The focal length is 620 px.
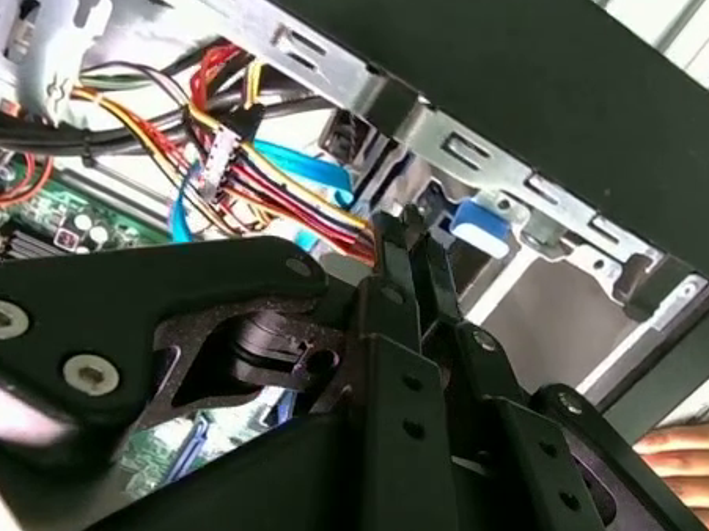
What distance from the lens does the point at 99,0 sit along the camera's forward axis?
9.46 inches

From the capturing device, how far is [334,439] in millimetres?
86

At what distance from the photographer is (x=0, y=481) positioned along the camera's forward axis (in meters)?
0.065

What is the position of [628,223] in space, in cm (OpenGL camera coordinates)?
(7.1, 1.1, -16.2)

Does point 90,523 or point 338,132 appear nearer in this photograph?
point 90,523

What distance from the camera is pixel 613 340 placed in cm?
21.1

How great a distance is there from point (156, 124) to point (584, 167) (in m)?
0.175

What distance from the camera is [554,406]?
11.5cm

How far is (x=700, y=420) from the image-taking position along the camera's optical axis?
16.66 inches

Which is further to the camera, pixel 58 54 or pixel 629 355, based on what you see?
pixel 58 54

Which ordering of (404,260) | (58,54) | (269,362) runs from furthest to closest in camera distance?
1. (58,54)
2. (404,260)
3. (269,362)

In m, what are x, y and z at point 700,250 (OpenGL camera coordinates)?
(0.093, 0.004, -0.166)

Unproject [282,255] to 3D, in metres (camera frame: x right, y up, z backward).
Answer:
(-0.013, 0.002, -0.115)

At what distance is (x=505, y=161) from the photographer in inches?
6.23

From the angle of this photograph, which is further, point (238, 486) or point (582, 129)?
point (582, 129)

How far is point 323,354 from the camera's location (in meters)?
0.115

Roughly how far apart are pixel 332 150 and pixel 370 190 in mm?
67

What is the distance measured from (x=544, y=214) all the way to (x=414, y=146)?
51mm

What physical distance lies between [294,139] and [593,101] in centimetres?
19.7

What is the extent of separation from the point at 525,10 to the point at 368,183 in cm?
11.0

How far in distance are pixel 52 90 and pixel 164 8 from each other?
71 millimetres

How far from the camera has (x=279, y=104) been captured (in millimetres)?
243

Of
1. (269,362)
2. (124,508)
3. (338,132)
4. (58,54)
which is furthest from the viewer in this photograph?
(338,132)
